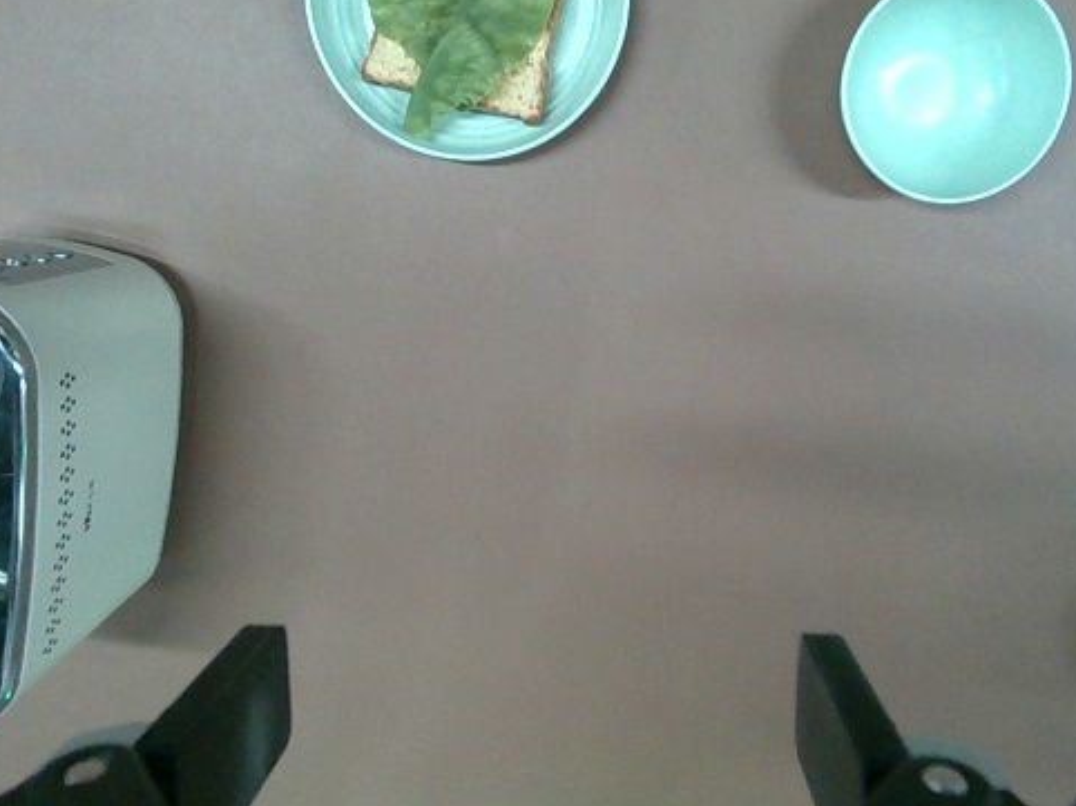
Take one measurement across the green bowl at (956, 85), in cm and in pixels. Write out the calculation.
Actual size: about 13.3 cm
Edges: (842, 84), (1070, 84)
Size in the image = 1070 - 842 = 228 px
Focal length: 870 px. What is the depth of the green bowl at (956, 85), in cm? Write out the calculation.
Distance from the camera = focal length * actual size / size in the image = 870 * 13.3 / 228 = 50.8 cm
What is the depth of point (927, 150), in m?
0.551
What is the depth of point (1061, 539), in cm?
61.9
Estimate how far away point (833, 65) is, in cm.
55.5
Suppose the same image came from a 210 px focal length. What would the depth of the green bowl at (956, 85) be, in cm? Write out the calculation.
Distance from the camera = focal length * actual size / size in the image = 210 * 13.3 / 228 = 12.2 cm
